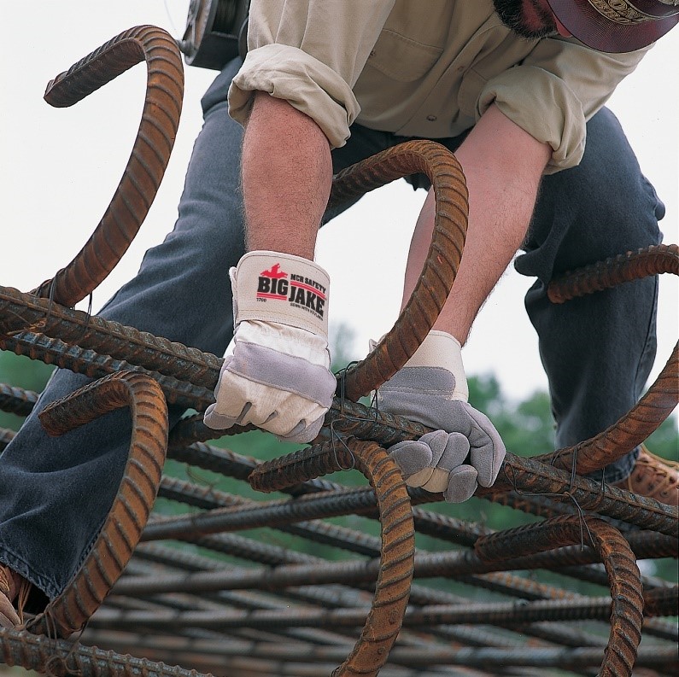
I want to know how far the rebar loop located at x=140, y=156 is from the camera. (in m) Reply in plain English.
=> The photo places the rebar loop located at x=140, y=156 at a depth of 1.66 m.
From the camera, how far is the white leather work glove located at x=276, y=348? (in m) Reply in plain English.
=> The depth of the white leather work glove located at x=276, y=348 is 1.69 m.
From where this photo was taken, how far away is the glove cuff located at x=281, y=291? (in m) Reply in plain English.
=> From the viewpoint of this photo, the glove cuff located at x=281, y=291 is 1.72 m away.
At what distance from the camera does the point at x=313, y=53 appear? (in m) Reply in plain English.
=> The z-distance from the camera to the point at x=313, y=53 is 1.86 m.
What's the depth to the point at x=392, y=510? (in m) Reply in plain English.
=> The z-distance from the camera to the point at x=392, y=510 is 1.67 m.
The point at x=392, y=510 from the glove cuff located at x=281, y=291, distance? (in m) Reply in plain English.
=> Straight-line distance, the point at x=392, y=510 to the glove cuff located at x=281, y=291: 0.27 m.
Please estimate how far the white leather work glove located at x=276, y=348 lies from the rebar loop located at x=140, y=156. (in m) Reply in plain English.
=> Measured point to point, the white leather work glove located at x=276, y=348 and the rebar loop located at x=140, y=156 are 0.25 m apart.
